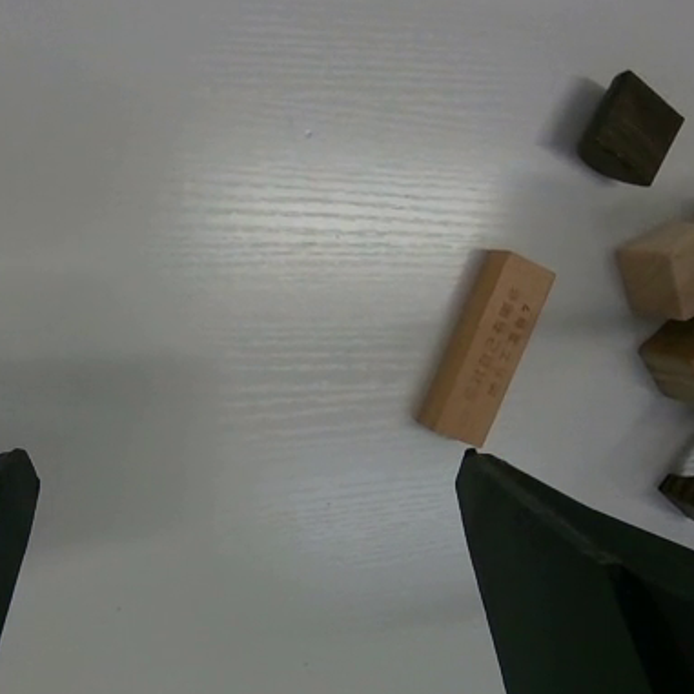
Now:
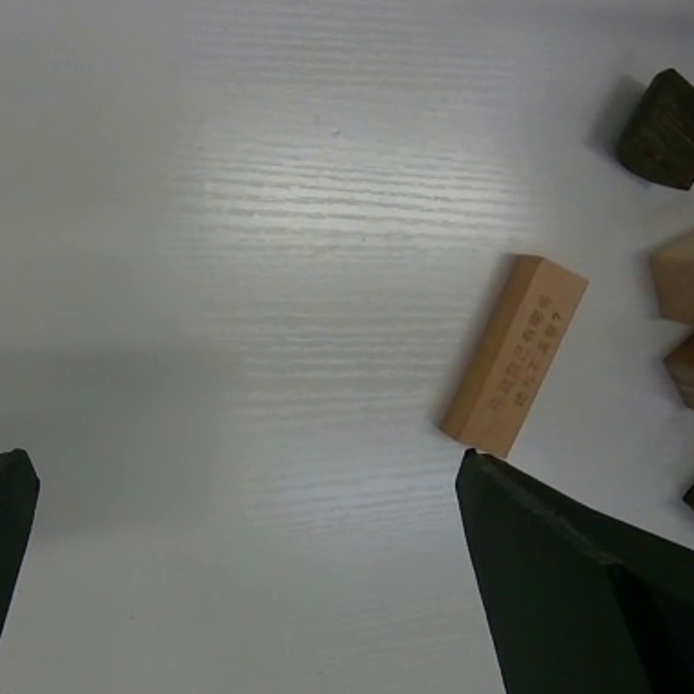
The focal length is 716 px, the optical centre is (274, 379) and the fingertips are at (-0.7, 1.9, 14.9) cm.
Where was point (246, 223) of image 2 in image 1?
[224, 222]
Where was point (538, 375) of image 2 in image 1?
[510, 365]
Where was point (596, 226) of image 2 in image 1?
[563, 223]
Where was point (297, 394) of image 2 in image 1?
[278, 387]
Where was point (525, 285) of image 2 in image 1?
[495, 278]
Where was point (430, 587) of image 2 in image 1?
[413, 578]
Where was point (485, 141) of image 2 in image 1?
[453, 142]
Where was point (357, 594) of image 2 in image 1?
[342, 586]
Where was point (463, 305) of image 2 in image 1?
[436, 299]
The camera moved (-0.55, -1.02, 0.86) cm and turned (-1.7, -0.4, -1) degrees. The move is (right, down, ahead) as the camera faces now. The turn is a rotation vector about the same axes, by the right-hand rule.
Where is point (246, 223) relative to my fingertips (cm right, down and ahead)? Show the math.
In image 1: (224, 222)
Lens distortion: small
Without the rotation = (224, 222) rotated by (1.7, 0.4, 1) degrees = (232, 199)
Disparity in y = 199 − 223 = -24 px
Pixels from centre = 199 − 379 = -180 px
Depth = (focal length × move down − pixels from centre × move ahead) ÷ disparity = (716 × (-1.02) − (-180) × 0.86) ÷ (-24) = (-730.32 − (-154.8)) ÷ (-24) = -575.52 ÷ (-24) = 24.0 cm
Right of the camera = (x − centre x) × depth ÷ focal length = (246 − 274) × 24.0 ÷ 716 = -0.9 cm
Down from the camera = (y − centre y) × depth ÷ focal length = (223 − 379) × 24.0 ÷ 716 = -5.2 cm
Offset = (right, down, depth) − fingertips = (-0.9, -5.2, 24.0) − (-0.7, 1.9, 14.9) = (-0.2, -7.1, 9.1) cm
Between the fingers? no
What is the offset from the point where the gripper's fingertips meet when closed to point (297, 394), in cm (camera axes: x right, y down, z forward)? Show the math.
In image 1: (278, 387)
Lens distortion: small
Without the rotation = (278, 387) rotated by (1.7, 0.4, 1) degrees = (283, 366)
Disparity in y = 366 − 394 = -28 px
Pixels from centre = 366 − 379 = -13 px
Depth = (focal length × move down − pixels from centre × move ahead) ÷ disparity = (716 × (-1.02) − (-13) × 0.86) ÷ (-28) = (-730.32 − (-11.18)) ÷ (-28) = -719.14 ÷ (-28) = 25.7 cm
Right of the camera = (x − centre x) × depth ÷ focal length = (297 − 274) × 25.7 ÷ 716 = 0.8 cm
Down from the camera = (y − centre y) × depth ÷ focal length = (394 − 379) × 25.7 ÷ 716 = 0.5 cm
Offset = (right, down, depth) − fingertips = (0.8, 0.5, 25.7) − (-0.7, 1.9, 14.9) = (1.5, -1.4, 10.8) cm
Between the fingers? no
